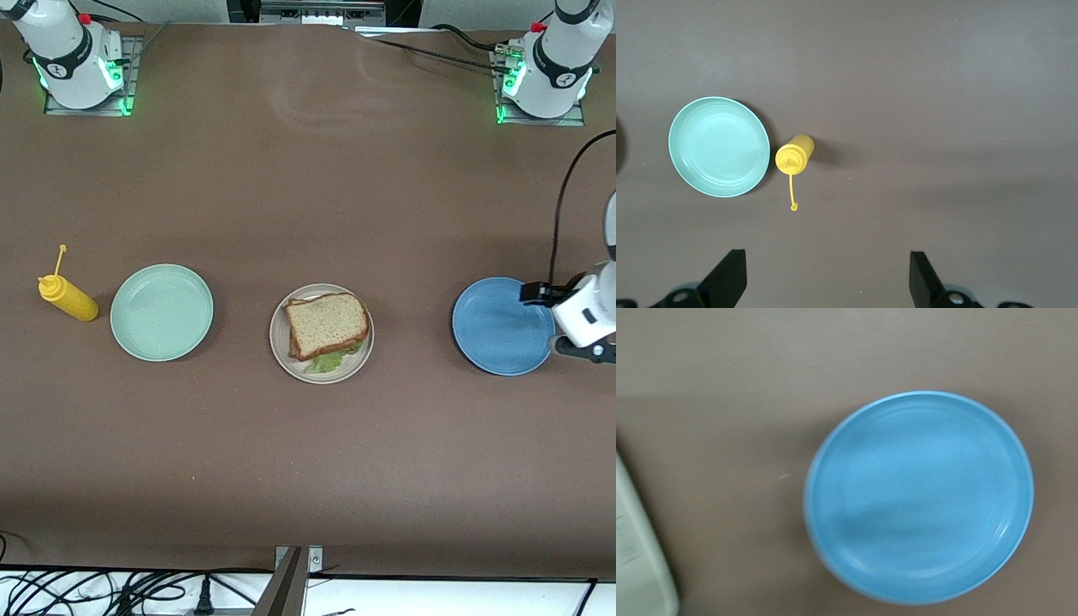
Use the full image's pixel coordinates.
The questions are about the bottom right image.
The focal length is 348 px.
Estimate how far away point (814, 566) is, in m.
0.351
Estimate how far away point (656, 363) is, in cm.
27.9
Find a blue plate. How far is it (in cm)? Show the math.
Pixel: (918, 494)
Edge pixels: (804, 498), (1033, 498)
Span in the image = 1033 - 804 = 229 px
Actual span ≈ 20.3 cm
Distance = focal length × actual span / span in the image = 348 × 20.3 / 229 = 30.8 cm
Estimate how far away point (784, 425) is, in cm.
30.2
